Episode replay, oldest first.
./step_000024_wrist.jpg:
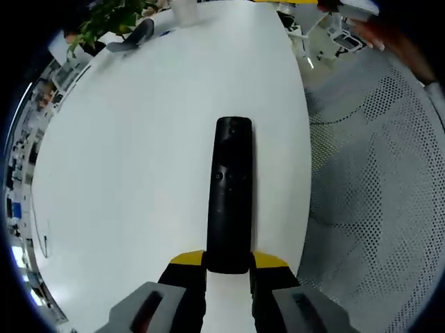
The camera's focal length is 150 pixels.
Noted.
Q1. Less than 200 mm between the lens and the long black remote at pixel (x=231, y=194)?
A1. yes

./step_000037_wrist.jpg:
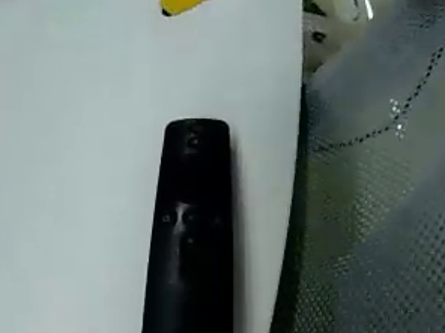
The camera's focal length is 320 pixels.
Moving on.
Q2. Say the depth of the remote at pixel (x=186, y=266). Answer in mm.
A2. 117 mm

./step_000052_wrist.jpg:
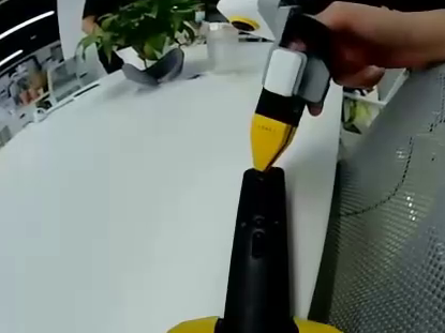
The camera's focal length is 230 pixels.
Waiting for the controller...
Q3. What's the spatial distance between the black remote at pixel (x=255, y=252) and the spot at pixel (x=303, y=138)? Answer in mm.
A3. 187 mm

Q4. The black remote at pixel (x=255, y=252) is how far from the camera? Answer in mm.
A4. 124 mm

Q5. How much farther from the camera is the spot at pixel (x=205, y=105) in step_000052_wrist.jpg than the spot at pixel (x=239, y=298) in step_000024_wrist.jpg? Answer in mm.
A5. 274 mm

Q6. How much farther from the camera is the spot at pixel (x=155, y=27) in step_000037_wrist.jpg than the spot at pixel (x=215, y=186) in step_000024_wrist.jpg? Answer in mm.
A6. 146 mm

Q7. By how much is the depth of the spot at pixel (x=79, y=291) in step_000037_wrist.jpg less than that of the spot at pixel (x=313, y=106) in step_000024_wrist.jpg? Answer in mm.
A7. 24 mm

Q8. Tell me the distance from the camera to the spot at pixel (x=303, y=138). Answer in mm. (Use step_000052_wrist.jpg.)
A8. 269 mm

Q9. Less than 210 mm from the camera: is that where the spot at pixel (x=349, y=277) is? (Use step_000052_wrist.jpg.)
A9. yes

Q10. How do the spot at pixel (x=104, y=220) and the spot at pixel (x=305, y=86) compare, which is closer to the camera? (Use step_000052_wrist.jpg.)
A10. the spot at pixel (x=305, y=86)

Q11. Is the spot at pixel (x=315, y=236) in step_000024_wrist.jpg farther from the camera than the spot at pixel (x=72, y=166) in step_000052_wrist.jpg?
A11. no

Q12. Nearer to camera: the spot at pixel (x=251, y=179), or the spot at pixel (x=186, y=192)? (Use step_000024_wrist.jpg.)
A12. the spot at pixel (x=251, y=179)

